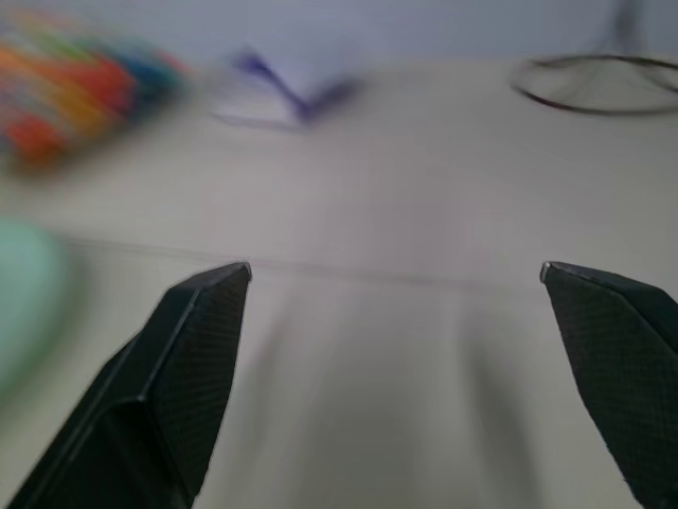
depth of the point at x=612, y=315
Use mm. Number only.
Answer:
75
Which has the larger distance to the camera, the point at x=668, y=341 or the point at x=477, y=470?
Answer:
point at x=477, y=470
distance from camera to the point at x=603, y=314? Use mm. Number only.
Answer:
78
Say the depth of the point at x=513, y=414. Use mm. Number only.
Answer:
151
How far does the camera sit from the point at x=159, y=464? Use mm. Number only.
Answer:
62
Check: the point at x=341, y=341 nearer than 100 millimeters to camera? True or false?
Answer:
False.
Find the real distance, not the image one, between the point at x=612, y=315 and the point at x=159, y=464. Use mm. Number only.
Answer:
81
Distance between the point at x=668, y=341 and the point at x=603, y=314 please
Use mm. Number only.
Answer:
16
